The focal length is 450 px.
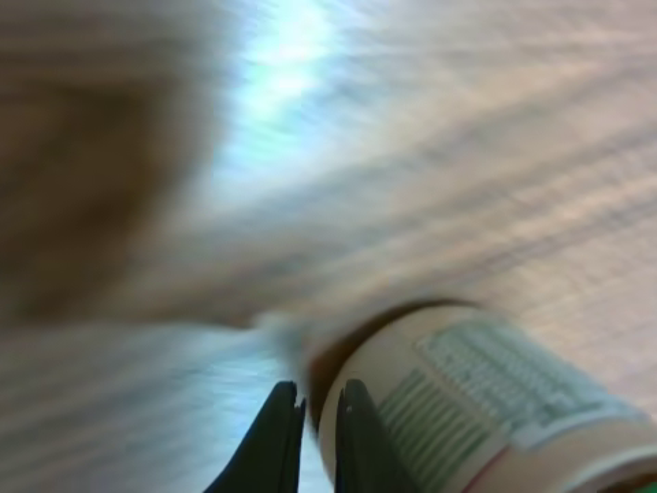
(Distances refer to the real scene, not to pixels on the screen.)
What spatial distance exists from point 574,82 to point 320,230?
7.5 cm

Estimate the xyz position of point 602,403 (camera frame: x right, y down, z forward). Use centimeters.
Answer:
(5.3, 3.0, 8.8)

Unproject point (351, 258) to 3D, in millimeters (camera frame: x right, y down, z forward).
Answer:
(5, 3, 110)

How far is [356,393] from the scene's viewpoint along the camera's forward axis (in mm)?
90

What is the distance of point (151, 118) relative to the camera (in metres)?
0.085

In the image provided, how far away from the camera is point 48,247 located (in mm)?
86

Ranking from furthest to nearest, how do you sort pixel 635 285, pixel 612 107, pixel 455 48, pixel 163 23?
pixel 635 285
pixel 612 107
pixel 455 48
pixel 163 23

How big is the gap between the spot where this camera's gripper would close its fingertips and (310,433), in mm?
26

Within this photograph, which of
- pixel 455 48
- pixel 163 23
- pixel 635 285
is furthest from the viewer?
pixel 635 285

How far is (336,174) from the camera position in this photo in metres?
0.102

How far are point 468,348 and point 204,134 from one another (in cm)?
7.5

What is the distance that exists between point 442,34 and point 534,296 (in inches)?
3.13

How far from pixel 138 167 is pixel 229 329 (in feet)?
0.139

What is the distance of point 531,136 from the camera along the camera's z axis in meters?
0.116

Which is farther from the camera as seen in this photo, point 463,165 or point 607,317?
point 607,317

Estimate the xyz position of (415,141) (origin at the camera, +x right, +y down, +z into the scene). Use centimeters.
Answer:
(2.0, -2.5, 10.6)

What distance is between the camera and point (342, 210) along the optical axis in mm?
105

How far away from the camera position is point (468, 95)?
4.19 inches

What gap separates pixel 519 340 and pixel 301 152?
2.71 inches

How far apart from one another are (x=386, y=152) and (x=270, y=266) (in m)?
0.038

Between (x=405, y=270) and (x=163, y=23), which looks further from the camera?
(x=405, y=270)

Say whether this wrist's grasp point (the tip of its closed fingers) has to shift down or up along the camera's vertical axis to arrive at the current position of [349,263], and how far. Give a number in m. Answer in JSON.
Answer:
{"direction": "up", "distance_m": 0.030}

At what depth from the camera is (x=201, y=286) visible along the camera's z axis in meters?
0.099

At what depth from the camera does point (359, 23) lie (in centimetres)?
9.3

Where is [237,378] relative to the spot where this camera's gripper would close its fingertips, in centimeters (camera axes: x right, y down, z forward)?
(-1.6, -0.1, 1.6)

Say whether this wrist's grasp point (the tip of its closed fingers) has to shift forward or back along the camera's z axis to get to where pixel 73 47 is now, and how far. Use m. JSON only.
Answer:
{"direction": "back", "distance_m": 0.018}

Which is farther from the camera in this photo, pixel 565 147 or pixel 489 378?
pixel 565 147
